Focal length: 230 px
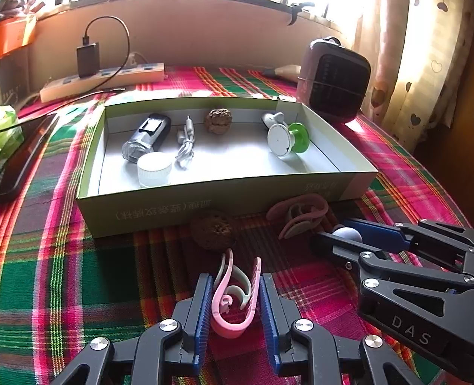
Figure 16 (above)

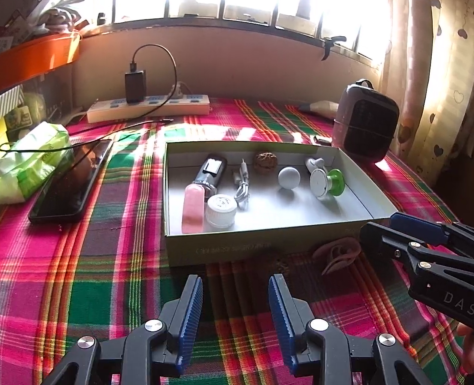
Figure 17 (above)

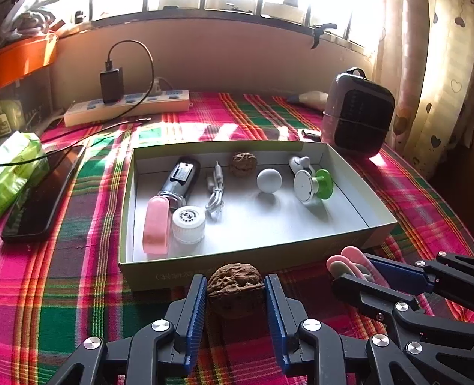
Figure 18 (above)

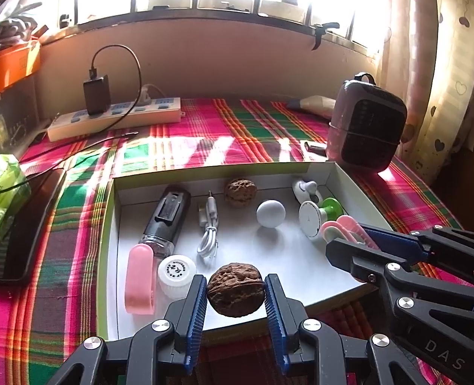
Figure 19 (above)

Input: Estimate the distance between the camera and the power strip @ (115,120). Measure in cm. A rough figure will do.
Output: ~34 centimeters
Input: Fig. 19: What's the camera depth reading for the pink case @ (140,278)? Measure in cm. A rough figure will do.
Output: ~13 centimeters
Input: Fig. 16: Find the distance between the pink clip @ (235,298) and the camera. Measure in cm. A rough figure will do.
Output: ~11 centimeters
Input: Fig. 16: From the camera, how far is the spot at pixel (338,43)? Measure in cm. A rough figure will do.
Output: ~32 centimeters
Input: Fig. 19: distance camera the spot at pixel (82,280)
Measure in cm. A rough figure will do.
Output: ~14 centimeters
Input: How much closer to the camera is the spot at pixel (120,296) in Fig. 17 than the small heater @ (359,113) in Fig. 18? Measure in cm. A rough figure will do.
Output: 16 centimeters
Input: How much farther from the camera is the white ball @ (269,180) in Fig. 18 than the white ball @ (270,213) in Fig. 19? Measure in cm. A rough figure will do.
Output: 3 centimeters
